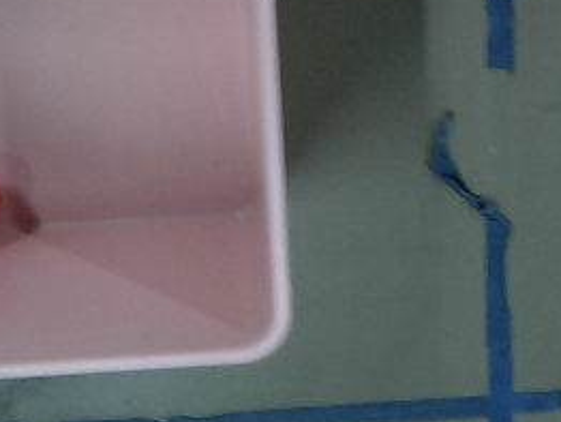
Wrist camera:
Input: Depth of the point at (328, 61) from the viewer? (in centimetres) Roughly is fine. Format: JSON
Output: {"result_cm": 35}
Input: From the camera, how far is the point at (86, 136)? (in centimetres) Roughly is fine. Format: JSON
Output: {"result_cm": 36}
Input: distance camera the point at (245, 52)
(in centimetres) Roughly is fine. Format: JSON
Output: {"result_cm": 35}
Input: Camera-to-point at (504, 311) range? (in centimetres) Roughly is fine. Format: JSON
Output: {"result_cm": 38}
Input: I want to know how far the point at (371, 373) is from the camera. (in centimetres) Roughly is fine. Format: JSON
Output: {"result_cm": 39}
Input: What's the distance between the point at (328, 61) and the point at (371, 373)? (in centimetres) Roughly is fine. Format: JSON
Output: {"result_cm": 12}
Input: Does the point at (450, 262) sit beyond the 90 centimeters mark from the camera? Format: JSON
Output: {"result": false}
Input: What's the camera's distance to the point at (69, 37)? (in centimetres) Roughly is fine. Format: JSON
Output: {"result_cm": 35}
